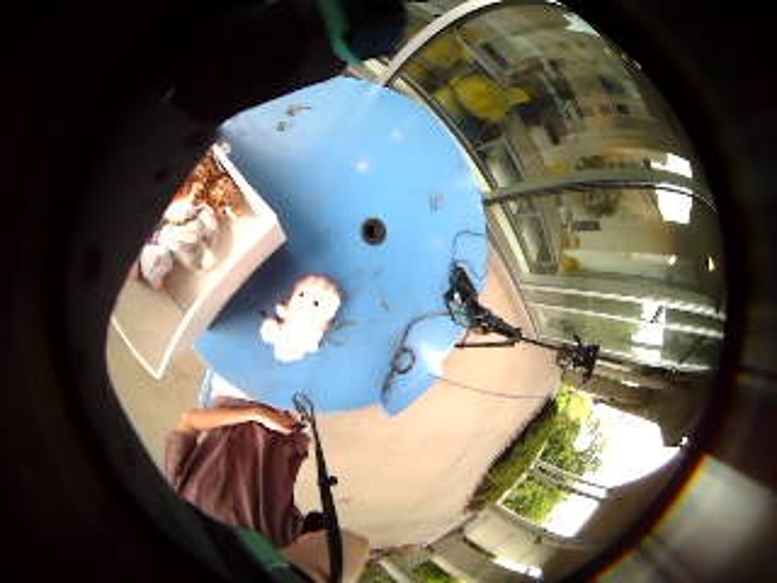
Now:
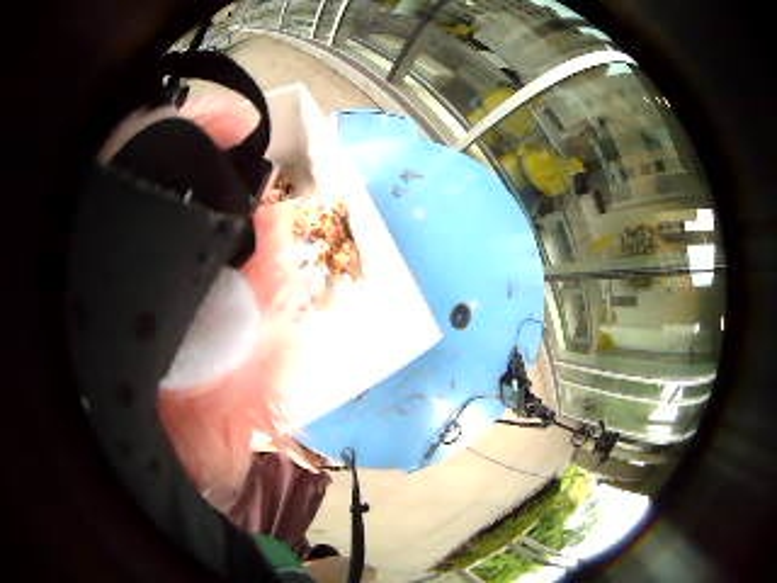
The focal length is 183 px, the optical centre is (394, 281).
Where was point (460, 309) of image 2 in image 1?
[371, 224]
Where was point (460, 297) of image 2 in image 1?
[368, 213]
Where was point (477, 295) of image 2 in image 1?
[390, 209]
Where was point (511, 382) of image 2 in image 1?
[453, 296]
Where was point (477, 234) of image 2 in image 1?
[380, 148]
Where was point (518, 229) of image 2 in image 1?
[435, 141]
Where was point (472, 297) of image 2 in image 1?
[383, 211]
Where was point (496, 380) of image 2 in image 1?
[439, 297]
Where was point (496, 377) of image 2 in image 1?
[439, 294]
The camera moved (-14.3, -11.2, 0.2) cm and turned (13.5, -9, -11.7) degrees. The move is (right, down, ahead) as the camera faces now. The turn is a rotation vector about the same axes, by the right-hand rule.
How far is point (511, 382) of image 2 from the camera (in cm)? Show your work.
Same point in image 1: (453, 296)
Lens distortion: too large to triangulate
Depth by eye ≈ 51.0 cm
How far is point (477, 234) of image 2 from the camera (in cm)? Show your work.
Same point in image 1: (380, 148)
Lens distortion: too large to triangulate
Depth by eye ≈ 50.4 cm
